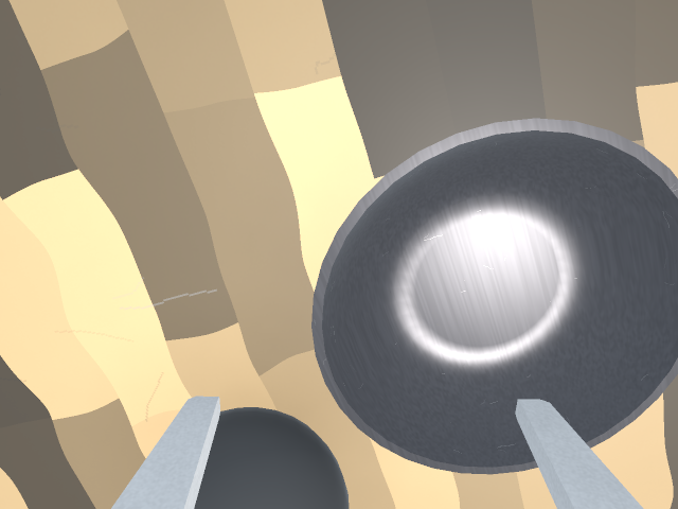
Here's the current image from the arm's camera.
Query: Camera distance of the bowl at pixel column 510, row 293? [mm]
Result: About 181 mm from the camera.
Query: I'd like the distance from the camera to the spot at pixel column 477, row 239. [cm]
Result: 17.4 cm or so.
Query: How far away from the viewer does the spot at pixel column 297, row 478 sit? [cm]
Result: Maybe 15.6 cm.
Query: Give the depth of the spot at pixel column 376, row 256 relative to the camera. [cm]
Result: 16.9 cm, roughly.
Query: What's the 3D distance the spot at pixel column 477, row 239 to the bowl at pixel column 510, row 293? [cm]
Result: The distance is about 2.3 cm.
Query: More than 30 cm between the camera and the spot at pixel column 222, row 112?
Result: No.
